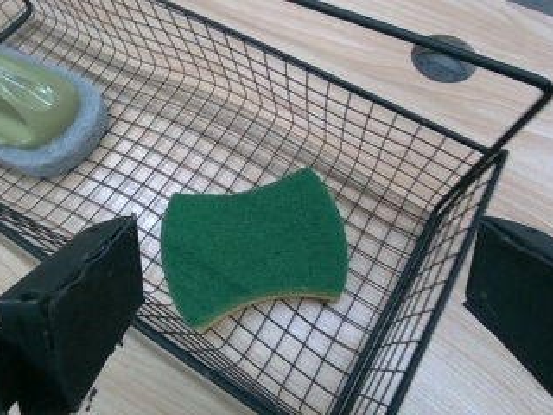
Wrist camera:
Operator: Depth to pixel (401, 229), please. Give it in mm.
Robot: 233
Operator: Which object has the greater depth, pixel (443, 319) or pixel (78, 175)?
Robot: pixel (78, 175)
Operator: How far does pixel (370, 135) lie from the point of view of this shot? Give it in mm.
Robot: 261
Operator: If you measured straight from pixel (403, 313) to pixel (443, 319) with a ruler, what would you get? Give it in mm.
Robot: 23
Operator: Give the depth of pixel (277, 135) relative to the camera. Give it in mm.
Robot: 262
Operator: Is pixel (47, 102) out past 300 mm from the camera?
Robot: No.
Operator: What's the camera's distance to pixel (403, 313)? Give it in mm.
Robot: 212
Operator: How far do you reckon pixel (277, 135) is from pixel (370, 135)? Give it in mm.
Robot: 65
